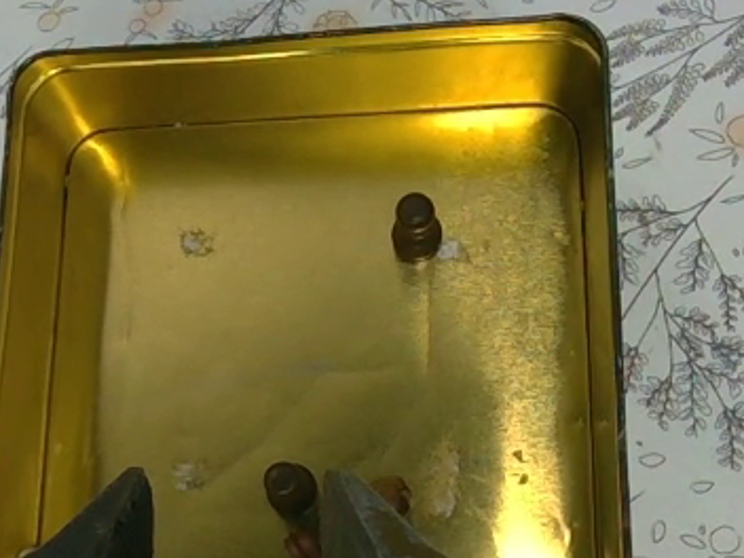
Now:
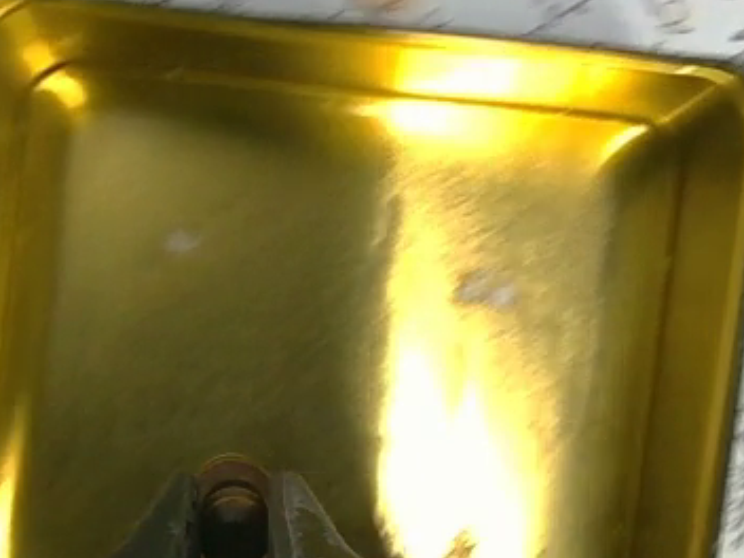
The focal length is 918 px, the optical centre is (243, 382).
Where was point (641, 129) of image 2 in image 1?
[544, 111]
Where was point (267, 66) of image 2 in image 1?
[245, 102]
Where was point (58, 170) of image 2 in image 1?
[96, 206]
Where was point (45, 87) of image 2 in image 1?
[87, 147]
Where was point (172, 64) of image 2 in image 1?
[173, 114]
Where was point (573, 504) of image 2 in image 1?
[537, 409]
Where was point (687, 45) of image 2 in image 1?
hidden
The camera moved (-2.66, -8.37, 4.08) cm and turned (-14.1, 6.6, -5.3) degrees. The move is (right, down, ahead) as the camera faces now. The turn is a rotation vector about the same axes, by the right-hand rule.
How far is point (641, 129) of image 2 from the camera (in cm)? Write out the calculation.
Match in image 1: (544, 111)
Lens distortion: small
With the camera's turn undone = (544, 111) rotated by (14.1, -6.6, 5.3) degrees = (492, -117)
Disparity in y = -117 − 129 = -246 px
Pixels from centre = -117 − 382 = -499 px
Depth = (focal length × move down − pixels from centre × move ahead) / disparity = (918 × (-8.37) − (-499) × 4.08) / (-246) = (-7683.66 − (-2035.92)) / (-246) = -5647.74 / (-246) = 23.0 cm
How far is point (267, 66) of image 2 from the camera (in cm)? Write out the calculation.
Match in image 1: (245, 102)
Lens distortion: small
With the camera's turn undone = (245, 102) rotated by (14.1, -6.6, 5.3) degrees = (173, -177)
Disparity in y = -177 − 66 = -243 px
Pixels from centre = -177 − 382 = -559 px
Depth = (focal length × move down − pixels from centre × move ahead) / disparity = (918 × (-8.37) − (-559) × 4.08) / (-243) = (-7683.66 − (-2280.72)) / (-243) = -5402.94 / (-243) = 22.2 cm
